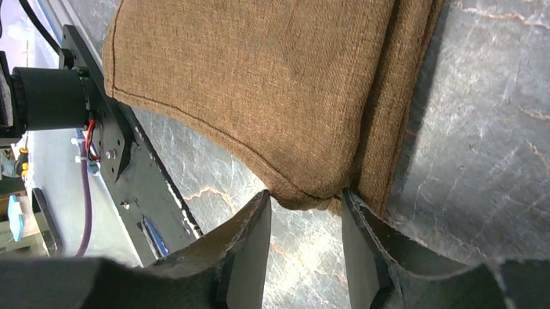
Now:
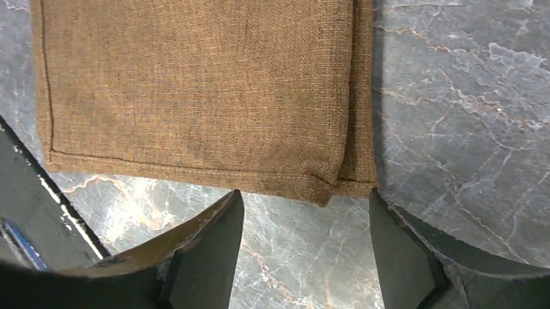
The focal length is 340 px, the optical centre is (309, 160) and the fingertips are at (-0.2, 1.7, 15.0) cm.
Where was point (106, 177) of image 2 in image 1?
[216, 188]
